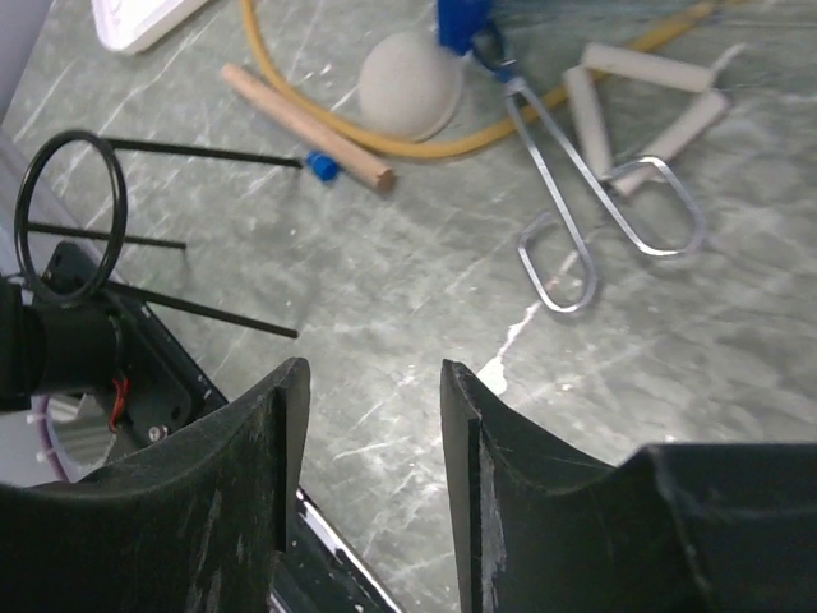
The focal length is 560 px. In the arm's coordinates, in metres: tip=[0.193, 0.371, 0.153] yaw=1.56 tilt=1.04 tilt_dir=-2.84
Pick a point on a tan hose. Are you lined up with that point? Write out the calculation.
Tan hose: pixel (396, 147)
Going straight down, the gripper lands at: (523, 363)
Gap right in the image ≈ -0.065 m
Gap up in the image ≈ 0.118 m
Image right, in the arm's axes = (cos(yaw), sin(yaw)) = (cos(1.56), sin(1.56)) = (0.011, 1.000)
Image up, in the arm's axes = (-sin(yaw), cos(yaw)) = (-1.000, 0.011)
Move = gap right * image right + gap up * image up = -0.065 * (0.011, 1.000) + 0.118 * (-1.000, 0.011) = (-0.119, -0.064) m
Goal = tip + move = (0.193, 0.371) + (-0.119, -0.064) = (0.074, 0.307) m
Distance to move = sqrt((-0.119)^2 + (-0.064)^2) = 0.135 m
Lined up (within 0.02 m)? 0.135 >= 0.02, so no
